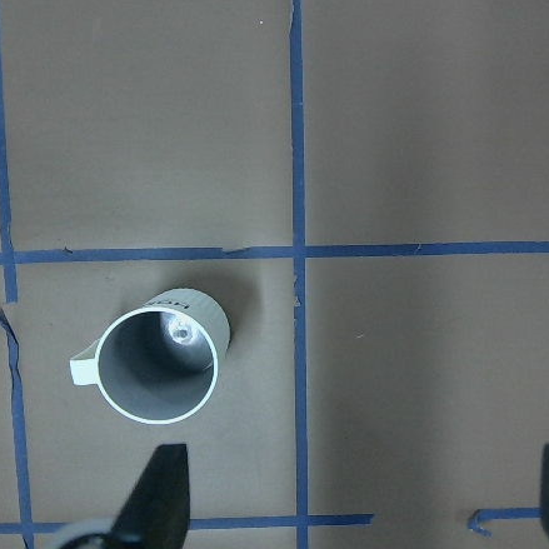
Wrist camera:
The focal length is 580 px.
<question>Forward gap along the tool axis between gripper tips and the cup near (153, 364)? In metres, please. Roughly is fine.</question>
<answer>0.32m</answer>
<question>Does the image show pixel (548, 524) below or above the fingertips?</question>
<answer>below</answer>
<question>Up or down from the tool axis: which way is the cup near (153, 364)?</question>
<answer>down</answer>
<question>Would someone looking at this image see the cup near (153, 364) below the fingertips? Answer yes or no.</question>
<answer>no</answer>
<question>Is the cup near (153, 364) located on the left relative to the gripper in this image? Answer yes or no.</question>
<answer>yes</answer>
